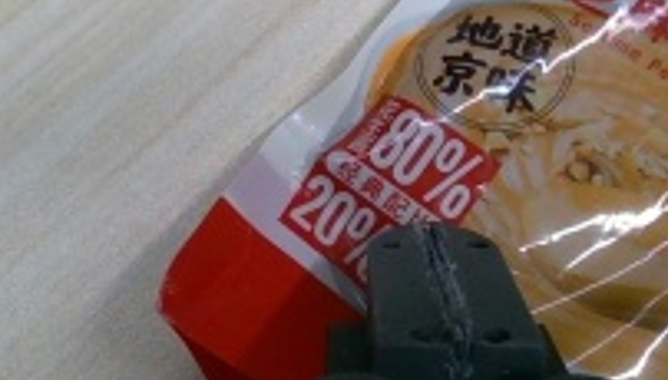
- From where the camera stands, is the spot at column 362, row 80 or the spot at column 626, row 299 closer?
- Pretty sure it's the spot at column 626, row 299.
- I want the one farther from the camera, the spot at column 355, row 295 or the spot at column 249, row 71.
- That's the spot at column 249, row 71.
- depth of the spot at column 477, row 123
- The depth is 11.0 cm.
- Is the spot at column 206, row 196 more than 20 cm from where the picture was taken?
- Nope
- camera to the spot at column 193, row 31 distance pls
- Somewhere near 12.7 cm.
